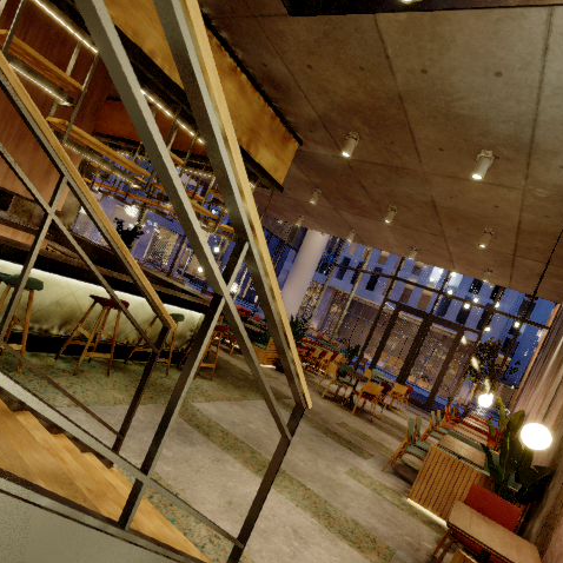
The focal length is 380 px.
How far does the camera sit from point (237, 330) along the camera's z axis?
1374mm

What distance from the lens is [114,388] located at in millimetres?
4475

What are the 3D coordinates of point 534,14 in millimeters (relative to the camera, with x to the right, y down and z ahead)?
(1993, -2074, 3134)

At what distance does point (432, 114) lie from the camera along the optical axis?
15.9 feet

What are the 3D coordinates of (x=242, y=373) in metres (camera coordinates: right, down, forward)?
(-0.82, 1.98, 7.82)

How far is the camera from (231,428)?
4683mm

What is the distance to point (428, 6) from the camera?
11.6 ft

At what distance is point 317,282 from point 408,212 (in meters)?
39.2

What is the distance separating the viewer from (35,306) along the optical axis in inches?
180

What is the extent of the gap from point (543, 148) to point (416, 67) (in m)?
1.81

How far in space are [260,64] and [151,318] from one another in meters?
3.99

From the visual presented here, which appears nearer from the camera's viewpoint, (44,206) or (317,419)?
(44,206)

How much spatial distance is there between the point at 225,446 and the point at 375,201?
6396 mm

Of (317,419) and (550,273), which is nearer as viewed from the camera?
(317,419)

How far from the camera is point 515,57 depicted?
11.7 feet

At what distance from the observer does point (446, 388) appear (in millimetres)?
34739

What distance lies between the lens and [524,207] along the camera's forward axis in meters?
5.95

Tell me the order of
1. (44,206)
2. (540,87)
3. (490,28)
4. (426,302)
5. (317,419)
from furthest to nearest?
(426,302) → (317,419) → (540,87) → (490,28) → (44,206)

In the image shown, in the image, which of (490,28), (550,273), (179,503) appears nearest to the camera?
(179,503)

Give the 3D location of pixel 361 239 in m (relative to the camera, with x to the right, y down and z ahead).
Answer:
(2.62, -1.30, 12.48)

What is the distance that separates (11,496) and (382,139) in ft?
20.1

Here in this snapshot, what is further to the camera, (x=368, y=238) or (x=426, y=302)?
(x=426, y=302)

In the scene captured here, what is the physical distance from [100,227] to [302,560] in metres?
2.72
